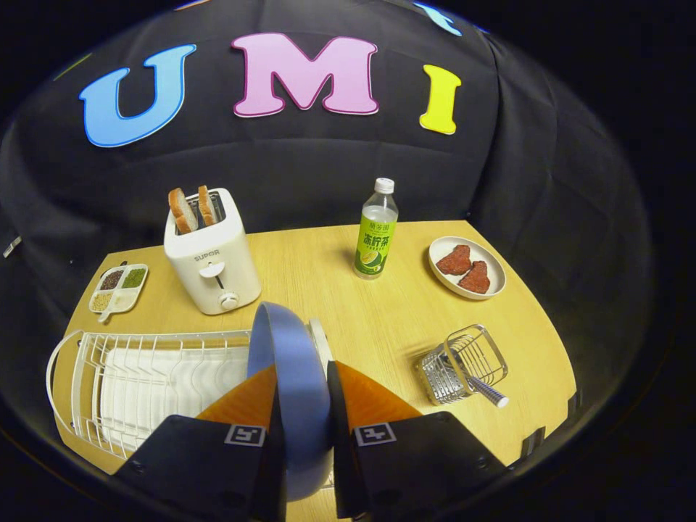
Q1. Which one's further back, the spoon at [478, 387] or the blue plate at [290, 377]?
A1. the spoon

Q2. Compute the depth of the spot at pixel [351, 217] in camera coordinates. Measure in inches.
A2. approx. 26.2 inches

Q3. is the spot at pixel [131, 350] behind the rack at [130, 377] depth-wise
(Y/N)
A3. Y

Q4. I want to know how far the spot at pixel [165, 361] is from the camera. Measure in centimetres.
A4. approx. 24.5 centimetres

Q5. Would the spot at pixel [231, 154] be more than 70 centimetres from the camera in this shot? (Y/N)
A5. N

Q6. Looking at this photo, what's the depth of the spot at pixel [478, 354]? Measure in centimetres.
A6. approx. 32.9 centimetres

